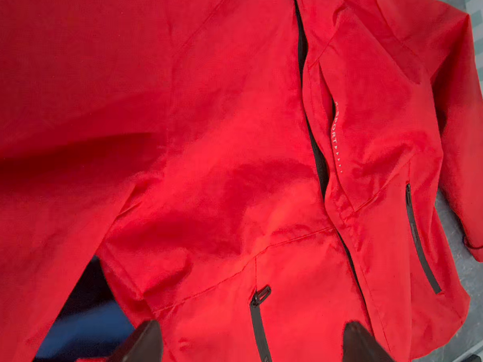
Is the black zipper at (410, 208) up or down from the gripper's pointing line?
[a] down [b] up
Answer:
[a]
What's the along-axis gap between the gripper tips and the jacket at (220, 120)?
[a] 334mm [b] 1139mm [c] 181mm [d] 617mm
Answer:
[c]
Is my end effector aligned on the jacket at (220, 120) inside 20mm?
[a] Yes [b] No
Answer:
[b]
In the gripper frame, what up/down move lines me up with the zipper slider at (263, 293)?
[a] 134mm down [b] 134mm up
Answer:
[a]
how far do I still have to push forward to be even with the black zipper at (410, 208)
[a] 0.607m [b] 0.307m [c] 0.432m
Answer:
[b]
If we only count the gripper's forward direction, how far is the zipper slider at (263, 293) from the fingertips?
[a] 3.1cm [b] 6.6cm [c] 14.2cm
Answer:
[c]
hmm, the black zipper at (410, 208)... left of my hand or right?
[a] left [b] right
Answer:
[b]
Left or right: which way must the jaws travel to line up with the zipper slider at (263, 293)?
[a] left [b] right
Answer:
[b]
